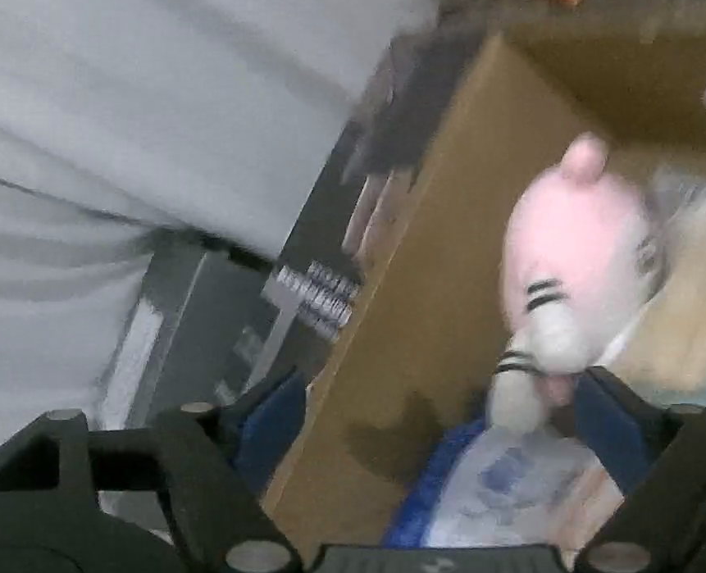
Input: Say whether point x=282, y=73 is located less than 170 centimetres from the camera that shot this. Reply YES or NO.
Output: YES
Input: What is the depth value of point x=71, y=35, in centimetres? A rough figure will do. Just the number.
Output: 117
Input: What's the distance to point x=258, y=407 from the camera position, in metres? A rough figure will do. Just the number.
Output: 0.12
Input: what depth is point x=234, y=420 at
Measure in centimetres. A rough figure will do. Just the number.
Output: 11
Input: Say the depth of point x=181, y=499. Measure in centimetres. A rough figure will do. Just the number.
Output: 7
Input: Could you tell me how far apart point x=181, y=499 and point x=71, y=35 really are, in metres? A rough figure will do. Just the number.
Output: 1.38
